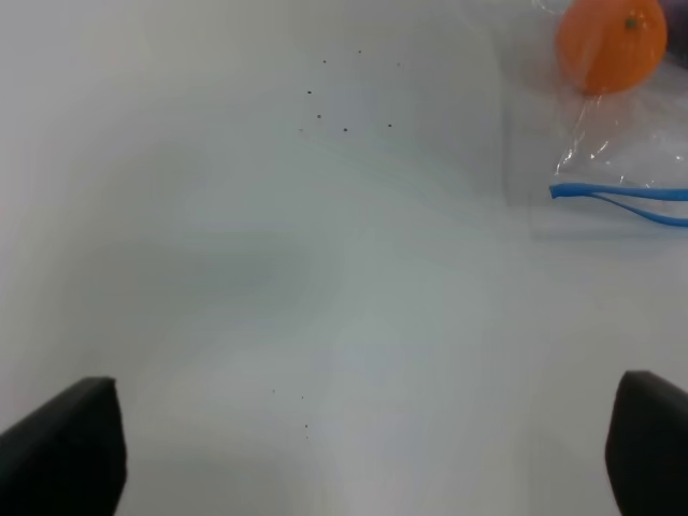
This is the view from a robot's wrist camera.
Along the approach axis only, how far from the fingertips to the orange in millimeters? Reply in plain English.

Around 398 millimetres forward.

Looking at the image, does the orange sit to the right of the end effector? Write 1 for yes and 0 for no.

1

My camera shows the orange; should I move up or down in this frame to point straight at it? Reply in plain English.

Camera frame says up.

